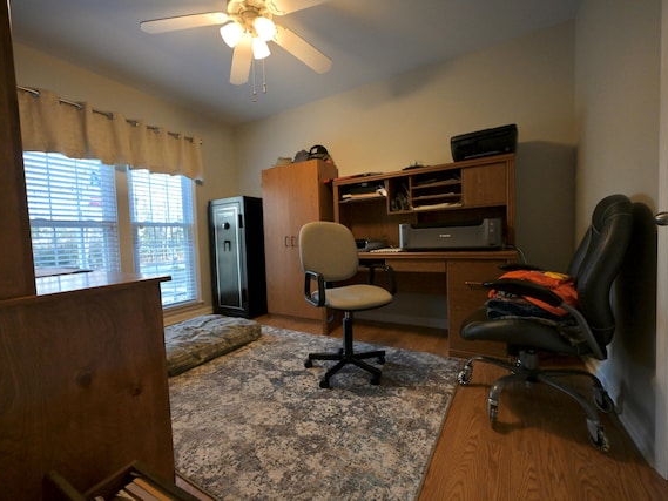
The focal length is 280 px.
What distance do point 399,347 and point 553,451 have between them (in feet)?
3.88

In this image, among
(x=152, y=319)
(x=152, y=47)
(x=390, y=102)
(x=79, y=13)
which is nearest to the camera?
(x=152, y=319)

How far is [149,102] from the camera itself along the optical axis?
2.88 m

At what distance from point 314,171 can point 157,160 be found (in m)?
1.63

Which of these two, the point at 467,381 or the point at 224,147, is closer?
the point at 467,381

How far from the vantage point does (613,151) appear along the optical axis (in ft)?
5.09

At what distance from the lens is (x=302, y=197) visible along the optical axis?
2.87 metres

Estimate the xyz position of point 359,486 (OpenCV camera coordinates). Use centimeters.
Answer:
(9, 86, 104)

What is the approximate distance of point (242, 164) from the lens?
12.5 ft

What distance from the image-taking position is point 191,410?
60.0 inches

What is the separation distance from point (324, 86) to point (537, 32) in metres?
1.79

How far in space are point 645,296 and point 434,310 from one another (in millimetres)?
1624

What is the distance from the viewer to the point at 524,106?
235cm

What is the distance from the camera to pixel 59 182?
7.57 ft

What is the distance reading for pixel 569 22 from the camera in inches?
85.6

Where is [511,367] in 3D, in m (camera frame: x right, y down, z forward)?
(0.91, 0.61, 1.50)

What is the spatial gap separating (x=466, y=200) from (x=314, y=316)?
176 cm

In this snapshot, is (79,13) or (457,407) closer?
(457,407)

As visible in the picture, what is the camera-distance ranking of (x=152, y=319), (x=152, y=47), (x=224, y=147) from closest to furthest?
(x=152, y=319) → (x=152, y=47) → (x=224, y=147)

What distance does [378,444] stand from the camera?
125 centimetres

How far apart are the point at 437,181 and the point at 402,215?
0.49 m

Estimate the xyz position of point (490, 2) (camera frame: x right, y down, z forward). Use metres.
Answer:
(1.04, -1.67, 1.96)

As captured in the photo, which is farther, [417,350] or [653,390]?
[417,350]
